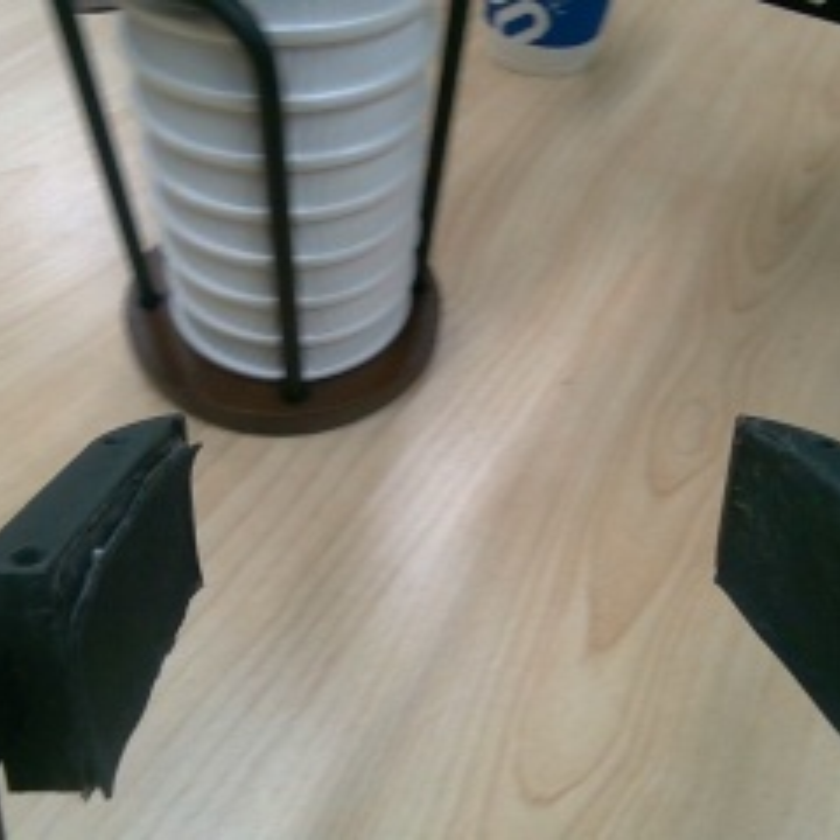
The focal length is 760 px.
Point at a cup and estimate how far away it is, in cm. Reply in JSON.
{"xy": [544, 43], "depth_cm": 38.1}
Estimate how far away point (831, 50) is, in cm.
42.8
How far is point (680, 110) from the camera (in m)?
0.377
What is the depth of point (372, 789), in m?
0.174
